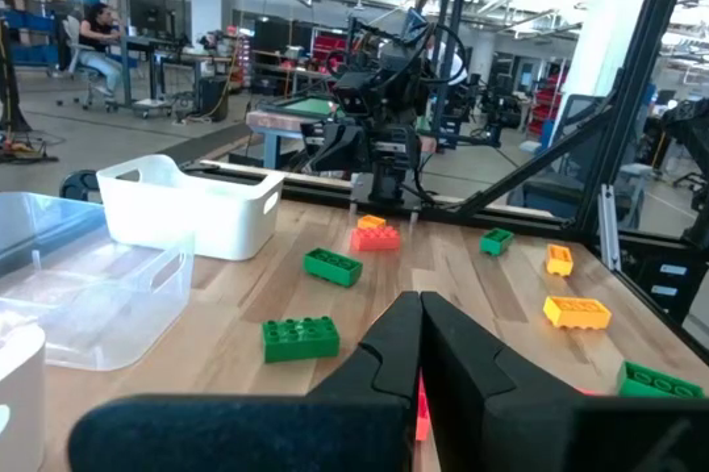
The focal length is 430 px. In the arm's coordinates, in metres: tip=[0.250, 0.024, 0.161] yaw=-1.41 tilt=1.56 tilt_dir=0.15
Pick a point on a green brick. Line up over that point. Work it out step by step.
Green brick: at (642, 381)
Spot straight below the gripper: below the image
Offset right in the image ≈ 0.235 m
Offset up in the image ≈ 0.203 m
Image right, in the arm's axes = (cos(yaw), sin(yaw)) = (cos(-1.41), sin(-1.41)) = (0.160, -0.987)
Image up, in the arm's axes = (-sin(yaw), cos(yaw)) = (0.987, 0.160)
Move = offset right × image right + offset up × image up = 0.235 × (0.160, -0.987) + 0.203 × (0.987, 0.160) = (0.238, -0.199) m
New position = tip + move = (0.250, 0.024) + (0.238, -0.199) = (0.488, -0.175) m
Distance to move = √(0.238² + (-0.199)²) = 0.310 m
Lined up to begin with (within 0.02 m)? 0.310 ≥ 0.02, so no
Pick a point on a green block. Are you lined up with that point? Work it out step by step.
Green block: at (297, 339)
Spot straight below the gripper: below the image
Offset right in the image ≈ -0.065 m
Offset up in the image ≈ 0.213 m
Image right, in the arm's axes = (cos(yaw), sin(yaw)) = (cos(-1.41), sin(-1.41)) = (0.160, -0.987)
Image up, in the arm's axes = (-sin(yaw), cos(yaw)) = (0.987, 0.160)
Move = offset right × image right + offset up × image up = -0.065 × (0.160, -0.987) + 0.213 × (0.987, 0.160) = (0.200, 0.098) m
New position = tip + move = (0.250, 0.024) + (0.200, 0.098) = (0.450, 0.122) m
Distance to move = √(0.200² + 0.098²) = 0.223 m
Lined up (within 0.02 m)? 0.223 ≥ 0.02, so no
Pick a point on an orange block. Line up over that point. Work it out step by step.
Orange block: at (570, 312)
Spot straight below the gripper: below the image
Offset right in the image ≈ 0.215 m
Offset up in the image ≈ 0.315 m
Image right, in the arm's axes = (cos(yaw), sin(yaw)) = (cos(-1.41), sin(-1.41)) = (0.160, -0.987)
Image up, in the arm's axes = (-sin(yaw), cos(yaw)) = (0.987, 0.160)
Move = offset right × image right + offset up × image up = 0.215 × (0.160, -0.987) + 0.315 × (0.987, 0.160) = (0.345, -0.162) m
New position = tip + move = (0.250, 0.024) + (0.345, -0.162) = (0.595, -0.138) m
Distance to move = √(0.345² + (-0.162)²) = 0.381 m
Lined up to begin with (within 0.02 m)? 0.381 ≥ 0.02, so no
